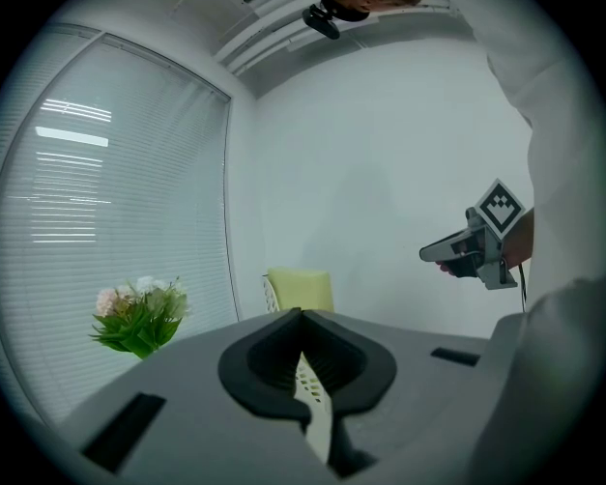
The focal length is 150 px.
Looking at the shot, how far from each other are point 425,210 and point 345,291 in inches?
23.27

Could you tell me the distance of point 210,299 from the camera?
2.064 ft

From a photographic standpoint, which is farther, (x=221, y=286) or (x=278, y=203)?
(x=278, y=203)

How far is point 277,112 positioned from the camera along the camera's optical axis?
39.43 inches

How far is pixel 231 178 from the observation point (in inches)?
32.48

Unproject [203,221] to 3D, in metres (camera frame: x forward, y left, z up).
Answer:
(0.665, 0.515, 0.107)

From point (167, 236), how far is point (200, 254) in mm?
178

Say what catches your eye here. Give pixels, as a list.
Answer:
- folder [303, 290]

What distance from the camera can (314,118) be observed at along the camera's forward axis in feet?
2.79

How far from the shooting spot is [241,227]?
85.3 cm

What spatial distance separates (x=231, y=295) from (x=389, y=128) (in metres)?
1.31

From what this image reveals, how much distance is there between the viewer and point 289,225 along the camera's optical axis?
3.034 ft

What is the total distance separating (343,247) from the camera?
773 millimetres

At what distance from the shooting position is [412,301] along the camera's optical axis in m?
0.60

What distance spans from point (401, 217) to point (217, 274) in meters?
0.98

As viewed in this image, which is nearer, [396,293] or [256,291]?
[396,293]

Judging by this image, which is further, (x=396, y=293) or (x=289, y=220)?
(x=289, y=220)

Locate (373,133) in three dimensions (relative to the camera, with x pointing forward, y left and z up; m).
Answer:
(0.683, -0.411, 0.634)
